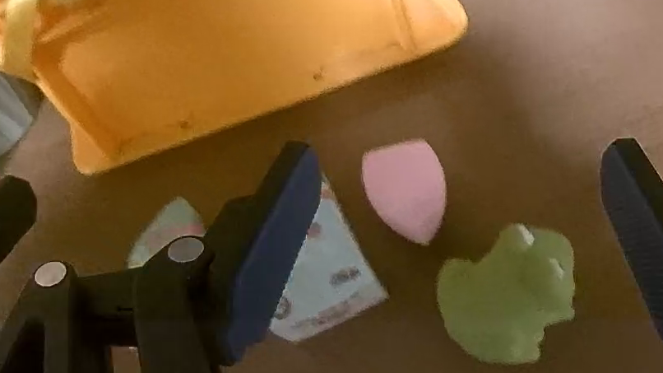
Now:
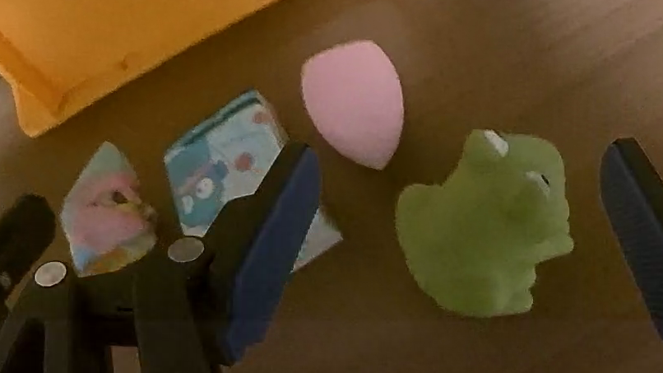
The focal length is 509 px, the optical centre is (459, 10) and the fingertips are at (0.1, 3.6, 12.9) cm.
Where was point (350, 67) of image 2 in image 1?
[405, 163]
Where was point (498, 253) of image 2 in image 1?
[516, 315]
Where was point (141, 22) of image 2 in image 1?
[206, 91]
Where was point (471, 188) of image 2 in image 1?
[499, 262]
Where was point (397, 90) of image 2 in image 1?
[442, 179]
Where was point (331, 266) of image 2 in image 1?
[376, 318]
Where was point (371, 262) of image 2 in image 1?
[411, 317]
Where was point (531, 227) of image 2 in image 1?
[543, 298]
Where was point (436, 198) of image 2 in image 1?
[470, 271]
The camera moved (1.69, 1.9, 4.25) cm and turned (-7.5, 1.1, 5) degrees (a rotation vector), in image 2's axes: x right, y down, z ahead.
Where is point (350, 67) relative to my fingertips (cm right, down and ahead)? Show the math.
Same point in image 1: (405, 163)
Lens distortion: small
With the camera's turn undone = (405, 163) rotated by (7.5, -1.1, -5) degrees = (407, 97)
Disparity in x = 407 − 350 = 57 px
Pixels from centre = 407 − 459 = -52 px
Depth = (focal length × move right − pixels from centre × move ahead) ÷ disparity = (509 × 1.69 − (-52) × 4.25) ÷ 57 = (860.21 − (-221)) ÷ 57 = 1081.21 ÷ 57 = 19.0 cm
Right of the camera ≈ -4.2 cm
Down from the camera ≈ 2.2 cm
Offset = (right, down, depth) − fingertips = (-4.2, 2.2, 19.0) − (0.1, 3.6, 12.9) = (-4.3, -1.4, 6.1) cm
Would closing now pinch that exact spot? no
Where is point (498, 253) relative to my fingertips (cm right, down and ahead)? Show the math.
Same point in image 1: (516, 315)
Lens distortion: too large to triangulate
Depth by eye ≈ 13.0 cm
Right of the camera ≈ 1.1 cm
Down from the camera ≈ 6.8 cm
Offset = (right, down, depth) − fingertips = (1.1, 6.8, 13.0) − (0.1, 3.6, 12.9) = (1.0, 3.2, 0.1) cm
Would closing now pinch that exact spot? no
